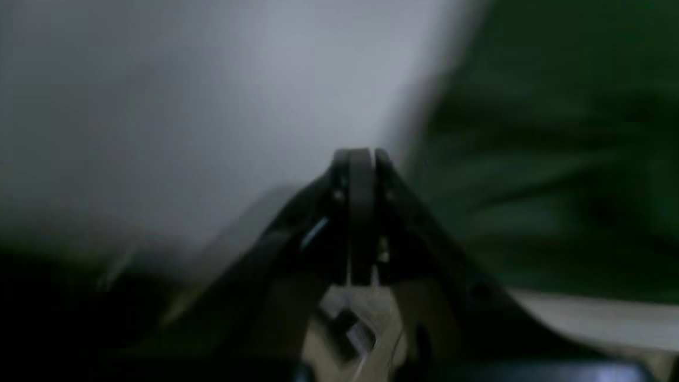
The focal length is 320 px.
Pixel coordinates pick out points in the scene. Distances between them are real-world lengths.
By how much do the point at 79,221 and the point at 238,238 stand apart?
0.246 feet

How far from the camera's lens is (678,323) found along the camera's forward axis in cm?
17.4

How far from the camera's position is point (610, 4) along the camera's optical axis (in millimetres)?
161

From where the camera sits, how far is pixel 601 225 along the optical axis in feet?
0.54

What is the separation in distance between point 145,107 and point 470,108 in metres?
0.16

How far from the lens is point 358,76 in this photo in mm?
161

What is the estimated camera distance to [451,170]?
0.16 m

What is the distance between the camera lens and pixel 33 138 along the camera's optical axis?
0.519 ft

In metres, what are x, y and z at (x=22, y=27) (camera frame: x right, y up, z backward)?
(-0.151, 0.078, -0.157)

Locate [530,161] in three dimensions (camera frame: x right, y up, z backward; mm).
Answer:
(101, 16, -162)

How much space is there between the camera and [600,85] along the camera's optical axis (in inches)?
6.36

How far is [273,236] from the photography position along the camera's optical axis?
3.10 inches

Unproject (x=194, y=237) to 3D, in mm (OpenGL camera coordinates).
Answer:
(-71, -23, -163)

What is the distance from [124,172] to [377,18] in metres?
0.15

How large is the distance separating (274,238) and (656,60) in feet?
0.73

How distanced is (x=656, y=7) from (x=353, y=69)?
17.2 cm

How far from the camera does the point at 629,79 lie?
0.16 m

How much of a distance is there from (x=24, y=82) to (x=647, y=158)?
32.0 centimetres
